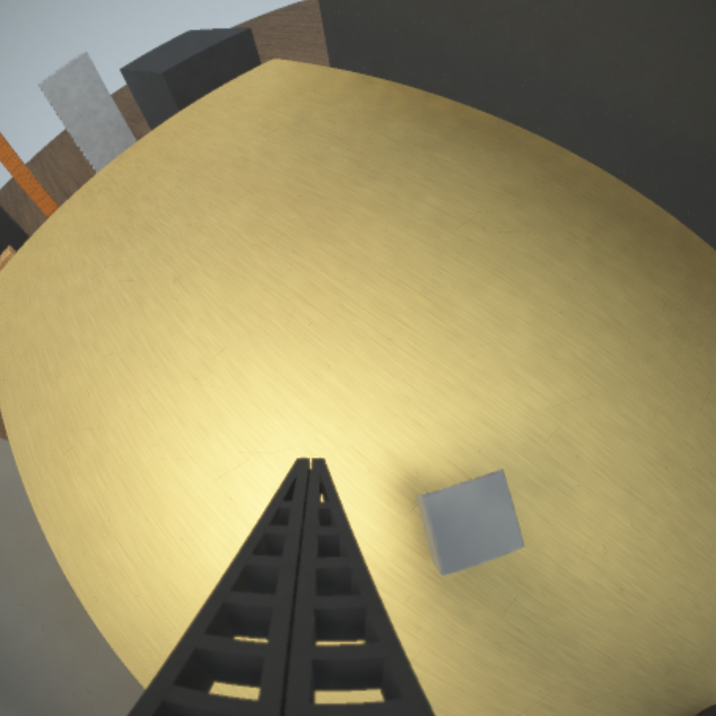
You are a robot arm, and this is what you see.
camera-to-block @ x=469, y=523 distance ... 15 cm
distance from camera to the spot at x=450, y=82 ... 45 cm
the spot at x=546, y=161 vs the spot at x=13, y=499 nearer camera ... The spot at x=546, y=161
the spot at x=501, y=284 to the spot at x=510, y=461 depth separation ... 5 cm
camera range to the spot at x=328, y=155 ... 32 cm
